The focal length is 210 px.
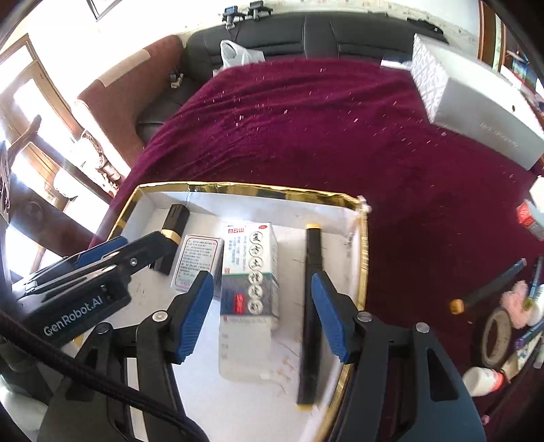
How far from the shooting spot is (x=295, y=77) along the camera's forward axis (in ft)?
1.108

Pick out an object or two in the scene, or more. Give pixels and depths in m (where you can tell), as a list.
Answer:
- small red-bordered white box [199, 258]: 0.151 m
- gold-rimmed white tray [238, 188]: 0.174 m
- tape roll [496, 336]
- larger white medicine box [250, 272]: 0.137 m
- grey-white carton [476, 101]
- gold band [170, 235]

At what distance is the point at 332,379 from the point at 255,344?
0.055 m

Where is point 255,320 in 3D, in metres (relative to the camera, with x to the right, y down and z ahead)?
(-0.004, 0.061, 0.121)

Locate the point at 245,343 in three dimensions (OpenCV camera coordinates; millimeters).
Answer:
(-10, 75, 115)

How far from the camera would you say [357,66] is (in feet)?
1.102

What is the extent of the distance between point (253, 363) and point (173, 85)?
1.522 metres

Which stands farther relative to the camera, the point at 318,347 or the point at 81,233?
the point at 81,233

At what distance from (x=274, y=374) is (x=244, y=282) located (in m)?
0.077

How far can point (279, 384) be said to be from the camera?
0.398 ft

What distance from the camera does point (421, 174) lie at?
182 millimetres

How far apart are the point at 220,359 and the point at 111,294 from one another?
3.14 inches

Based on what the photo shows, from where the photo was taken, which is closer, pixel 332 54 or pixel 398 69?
pixel 398 69

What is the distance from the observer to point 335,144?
228mm

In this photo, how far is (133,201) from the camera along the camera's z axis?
0.205 metres

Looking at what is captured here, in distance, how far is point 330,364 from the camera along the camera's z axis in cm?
11.4

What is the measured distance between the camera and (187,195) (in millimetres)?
202
